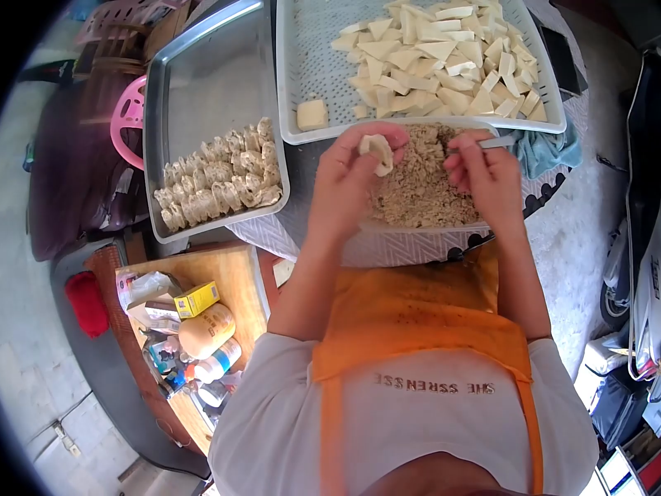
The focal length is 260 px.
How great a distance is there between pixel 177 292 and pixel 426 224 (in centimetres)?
61.0

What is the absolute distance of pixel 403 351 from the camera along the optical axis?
19.0 centimetres

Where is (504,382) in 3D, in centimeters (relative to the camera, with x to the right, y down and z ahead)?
(16.3, 12.8, 17.4)

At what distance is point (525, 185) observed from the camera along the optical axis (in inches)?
12.69

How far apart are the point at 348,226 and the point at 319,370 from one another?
14.0 centimetres

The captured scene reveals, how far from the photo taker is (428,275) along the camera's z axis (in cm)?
38.6

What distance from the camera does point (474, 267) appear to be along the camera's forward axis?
1.270 ft

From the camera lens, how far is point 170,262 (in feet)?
2.268

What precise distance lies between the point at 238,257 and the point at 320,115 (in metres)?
0.415

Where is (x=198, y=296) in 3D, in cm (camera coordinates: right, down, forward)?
(-33.2, 11.4, 56.2)

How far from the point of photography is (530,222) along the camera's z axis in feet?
2.811

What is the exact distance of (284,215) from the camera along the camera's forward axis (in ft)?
1.389

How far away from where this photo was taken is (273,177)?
15.03 inches

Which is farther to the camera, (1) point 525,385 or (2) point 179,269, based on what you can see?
(2) point 179,269

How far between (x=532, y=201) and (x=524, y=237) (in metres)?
0.170

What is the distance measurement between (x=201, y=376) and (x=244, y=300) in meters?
0.242

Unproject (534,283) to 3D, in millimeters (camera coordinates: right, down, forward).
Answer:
(263, 44, 249)

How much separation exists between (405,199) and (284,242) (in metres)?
0.218

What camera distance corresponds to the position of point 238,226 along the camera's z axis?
17.60 inches
